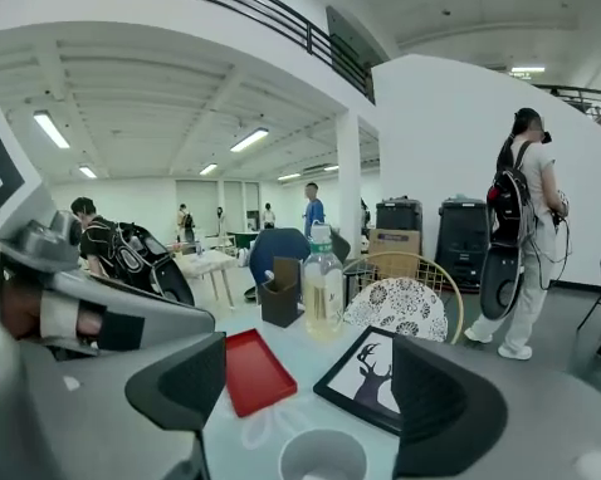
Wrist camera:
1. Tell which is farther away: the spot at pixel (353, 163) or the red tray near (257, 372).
the spot at pixel (353, 163)
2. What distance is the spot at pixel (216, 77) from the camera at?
1.74 m
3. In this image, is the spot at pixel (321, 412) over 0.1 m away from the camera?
yes
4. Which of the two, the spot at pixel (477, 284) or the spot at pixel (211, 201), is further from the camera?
the spot at pixel (211, 201)
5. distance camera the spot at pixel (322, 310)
0.37 m
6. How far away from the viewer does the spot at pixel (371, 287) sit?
0.81 m
